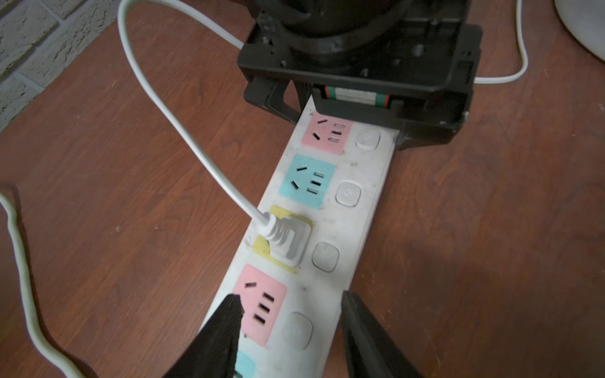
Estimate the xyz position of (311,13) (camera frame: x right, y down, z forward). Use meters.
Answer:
(0.007, -0.066, 0.086)

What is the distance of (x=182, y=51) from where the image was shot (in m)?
0.292

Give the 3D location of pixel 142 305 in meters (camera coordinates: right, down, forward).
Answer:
(-0.129, 0.093, 0.179)

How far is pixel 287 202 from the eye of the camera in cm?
14.7

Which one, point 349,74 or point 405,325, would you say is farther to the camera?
point 405,325

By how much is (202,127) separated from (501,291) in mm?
282

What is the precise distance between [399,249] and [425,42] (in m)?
0.118

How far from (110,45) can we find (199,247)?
0.372 m

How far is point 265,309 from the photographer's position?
0.130 metres

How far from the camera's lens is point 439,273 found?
142mm

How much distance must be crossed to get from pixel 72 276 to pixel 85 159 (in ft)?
0.426

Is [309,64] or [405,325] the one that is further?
[405,325]

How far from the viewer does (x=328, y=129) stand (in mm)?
159

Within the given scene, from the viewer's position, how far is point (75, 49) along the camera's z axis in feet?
1.335

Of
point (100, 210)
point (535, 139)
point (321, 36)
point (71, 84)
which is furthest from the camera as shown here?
point (71, 84)

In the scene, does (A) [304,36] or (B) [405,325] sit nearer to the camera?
(A) [304,36]

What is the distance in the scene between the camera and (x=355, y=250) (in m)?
0.129

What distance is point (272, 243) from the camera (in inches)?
4.91

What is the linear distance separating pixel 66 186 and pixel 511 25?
0.490 metres

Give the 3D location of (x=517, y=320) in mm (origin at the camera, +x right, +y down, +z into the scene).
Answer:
(133, 74, 127)

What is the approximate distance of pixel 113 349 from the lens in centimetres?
17.2

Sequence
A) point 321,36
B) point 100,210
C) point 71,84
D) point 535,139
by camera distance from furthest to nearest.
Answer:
point 71,84
point 100,210
point 535,139
point 321,36

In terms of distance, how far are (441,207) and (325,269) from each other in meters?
0.099
